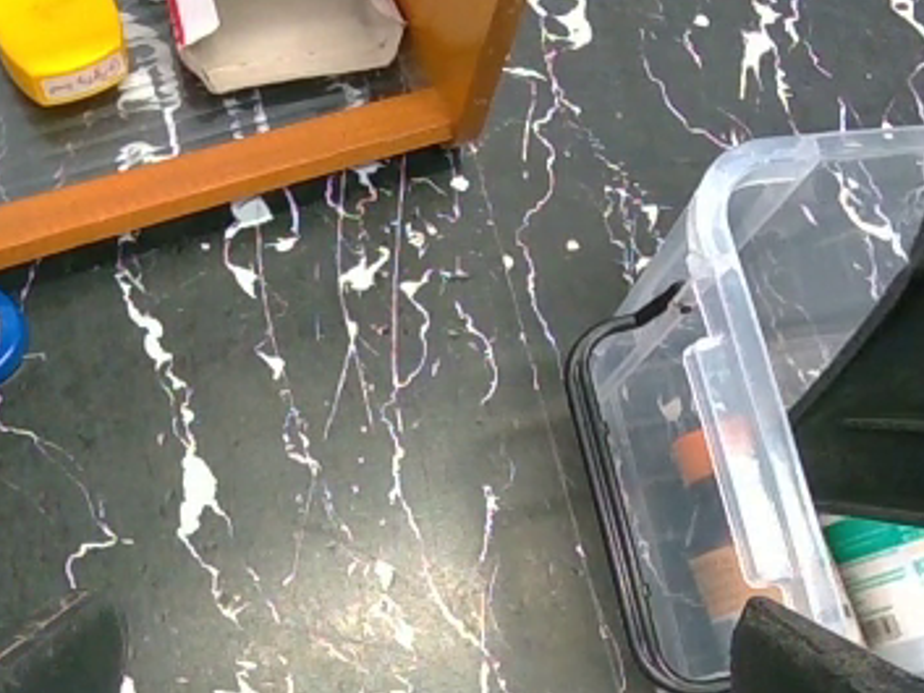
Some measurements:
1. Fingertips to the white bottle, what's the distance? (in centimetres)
23.2 centimeters.
